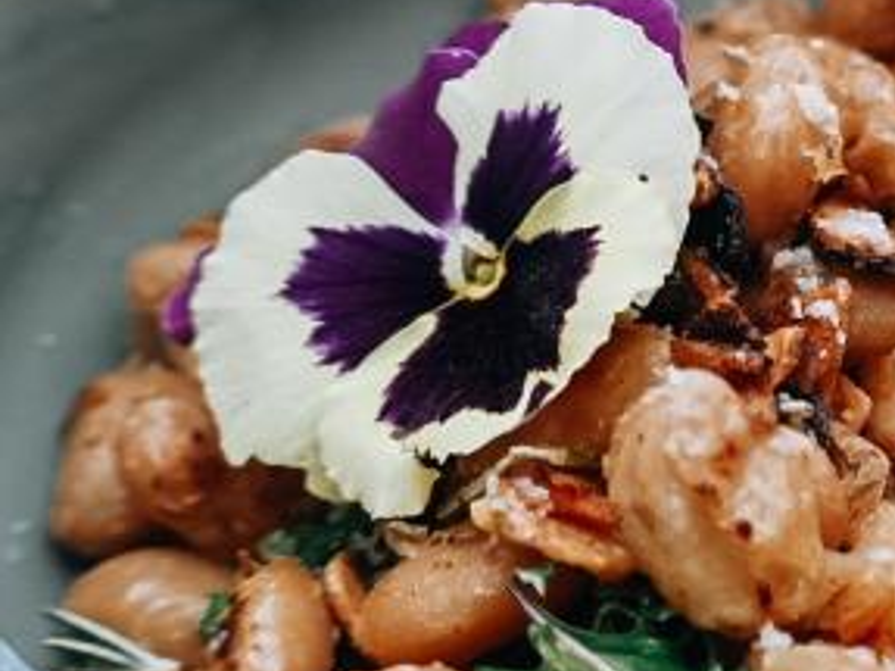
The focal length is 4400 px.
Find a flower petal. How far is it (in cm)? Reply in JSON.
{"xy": [263, 310], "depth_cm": 39.2}
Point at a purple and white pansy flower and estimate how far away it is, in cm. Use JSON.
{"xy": [450, 251], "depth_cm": 39.7}
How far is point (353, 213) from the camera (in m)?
0.396
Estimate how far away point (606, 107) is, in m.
0.384
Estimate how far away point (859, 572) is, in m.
0.357
